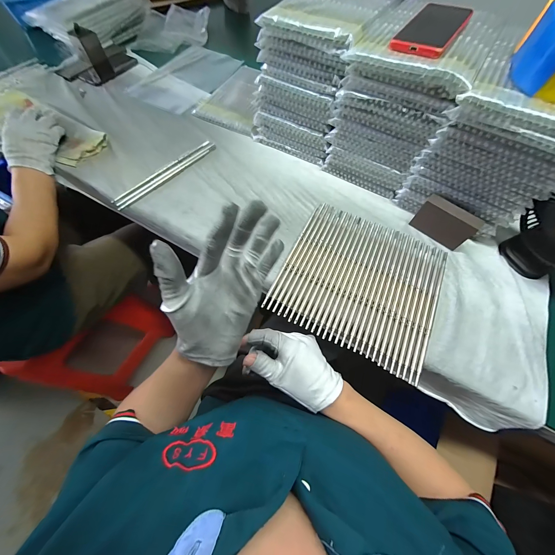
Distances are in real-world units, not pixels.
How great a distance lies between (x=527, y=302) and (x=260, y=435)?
49.6cm

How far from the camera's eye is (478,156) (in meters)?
0.375

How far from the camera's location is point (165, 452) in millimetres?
218

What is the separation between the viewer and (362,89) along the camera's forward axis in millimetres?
402

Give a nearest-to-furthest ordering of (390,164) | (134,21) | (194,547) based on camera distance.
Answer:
(194,547), (390,164), (134,21)

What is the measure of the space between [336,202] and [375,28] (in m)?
0.281

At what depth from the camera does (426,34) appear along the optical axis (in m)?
0.476

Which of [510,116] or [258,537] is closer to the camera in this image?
[258,537]

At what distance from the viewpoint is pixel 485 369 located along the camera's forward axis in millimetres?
371

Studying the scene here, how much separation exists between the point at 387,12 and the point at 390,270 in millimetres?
464

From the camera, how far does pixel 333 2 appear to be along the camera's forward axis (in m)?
0.435

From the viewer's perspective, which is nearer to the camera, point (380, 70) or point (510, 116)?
point (510, 116)

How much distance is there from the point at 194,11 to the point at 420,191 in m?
1.052

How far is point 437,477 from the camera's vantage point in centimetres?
26.7

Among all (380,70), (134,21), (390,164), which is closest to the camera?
(380,70)

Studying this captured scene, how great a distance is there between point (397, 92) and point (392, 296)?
12.91 inches

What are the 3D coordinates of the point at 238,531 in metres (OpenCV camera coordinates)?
(-0.025, 0.161, 0.152)

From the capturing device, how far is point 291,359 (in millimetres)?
269

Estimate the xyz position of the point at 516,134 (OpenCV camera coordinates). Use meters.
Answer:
(0.321, -0.193, 0.325)

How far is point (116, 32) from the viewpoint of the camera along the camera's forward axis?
0.770m

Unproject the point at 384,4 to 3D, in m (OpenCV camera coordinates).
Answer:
(0.198, -0.506, 0.447)

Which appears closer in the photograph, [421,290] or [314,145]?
[421,290]

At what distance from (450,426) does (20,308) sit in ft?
3.032
